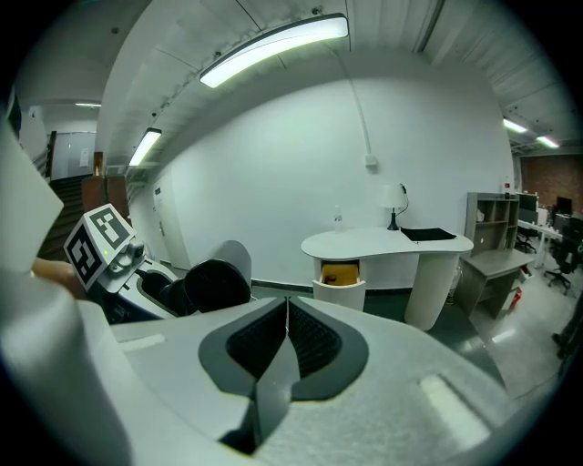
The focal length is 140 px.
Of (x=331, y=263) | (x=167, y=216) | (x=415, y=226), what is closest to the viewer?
(x=331, y=263)

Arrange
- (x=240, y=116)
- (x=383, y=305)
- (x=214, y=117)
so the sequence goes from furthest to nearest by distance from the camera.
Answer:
1. (x=214, y=117)
2. (x=240, y=116)
3. (x=383, y=305)

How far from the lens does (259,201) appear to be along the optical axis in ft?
4.728

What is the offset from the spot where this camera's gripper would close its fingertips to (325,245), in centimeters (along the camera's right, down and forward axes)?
(24.9, 4.0, 80.8)

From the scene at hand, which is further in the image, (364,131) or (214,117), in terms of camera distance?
(214,117)

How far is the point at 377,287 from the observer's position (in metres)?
1.221

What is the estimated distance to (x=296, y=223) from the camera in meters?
1.358

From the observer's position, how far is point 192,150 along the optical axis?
64.15 inches

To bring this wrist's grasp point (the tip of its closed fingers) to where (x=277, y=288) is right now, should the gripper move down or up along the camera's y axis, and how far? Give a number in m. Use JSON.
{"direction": "down", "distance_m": 0.678}

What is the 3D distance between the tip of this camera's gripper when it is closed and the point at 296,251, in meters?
1.342

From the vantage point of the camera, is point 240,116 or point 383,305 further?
point 240,116

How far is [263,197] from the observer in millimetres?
1412

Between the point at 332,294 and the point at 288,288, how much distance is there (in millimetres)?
1113

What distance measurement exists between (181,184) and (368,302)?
3.073 meters

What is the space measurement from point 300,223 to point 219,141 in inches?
56.03

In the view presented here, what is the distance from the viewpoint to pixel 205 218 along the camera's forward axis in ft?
6.006

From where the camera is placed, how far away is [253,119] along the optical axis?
1217mm

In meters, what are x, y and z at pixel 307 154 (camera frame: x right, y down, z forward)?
(0.159, -0.701, 1.148)

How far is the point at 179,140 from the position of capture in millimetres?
1700

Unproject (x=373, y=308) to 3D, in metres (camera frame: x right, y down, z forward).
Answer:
(0.791, 0.738, 1.095)

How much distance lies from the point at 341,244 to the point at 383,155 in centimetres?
84.2

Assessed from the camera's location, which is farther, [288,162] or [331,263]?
[288,162]

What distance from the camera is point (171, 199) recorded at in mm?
2102

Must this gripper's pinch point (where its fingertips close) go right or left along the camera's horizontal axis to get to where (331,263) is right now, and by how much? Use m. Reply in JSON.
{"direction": "right", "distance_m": 0.279}

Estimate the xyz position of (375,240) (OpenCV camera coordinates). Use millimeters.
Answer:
(565, 61, 822)

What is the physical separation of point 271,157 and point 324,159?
530 mm

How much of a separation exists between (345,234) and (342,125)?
0.948 m
